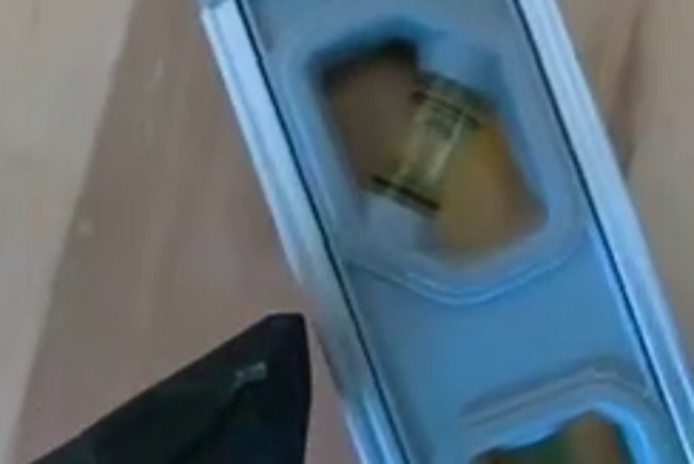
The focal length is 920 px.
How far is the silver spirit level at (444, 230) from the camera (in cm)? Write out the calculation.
Actual span ≈ 3.5 cm
Edges: (304, 283), (615, 166)
Span in pixels = sqrt((615 - 304)^2 + (283 - 166)^2) = 332 px
Distance from the camera = focal length * actual span / span in pixels = 920 * 3.5 / 332 = 9.7 cm
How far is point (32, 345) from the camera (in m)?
0.111
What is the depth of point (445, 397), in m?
0.095
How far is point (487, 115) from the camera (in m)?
0.100
